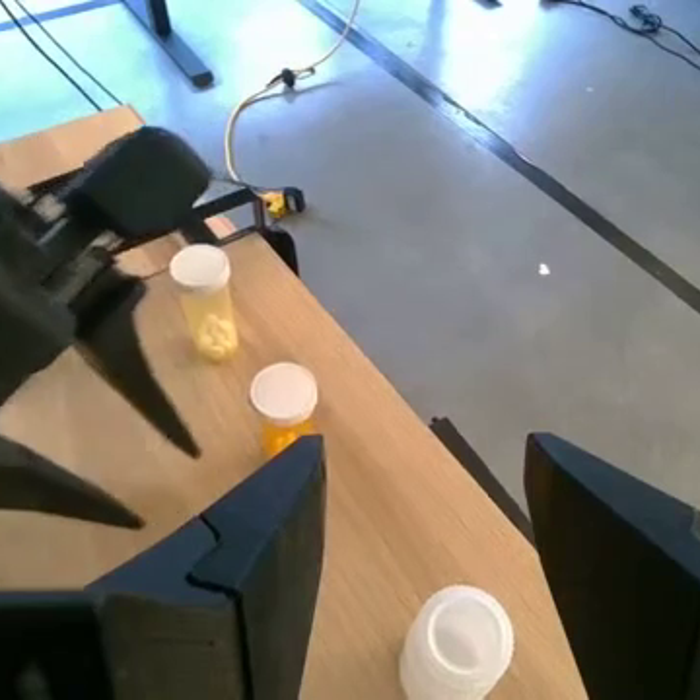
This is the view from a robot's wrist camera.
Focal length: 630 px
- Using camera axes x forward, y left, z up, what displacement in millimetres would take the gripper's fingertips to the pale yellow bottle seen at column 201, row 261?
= (182, 92, 60)
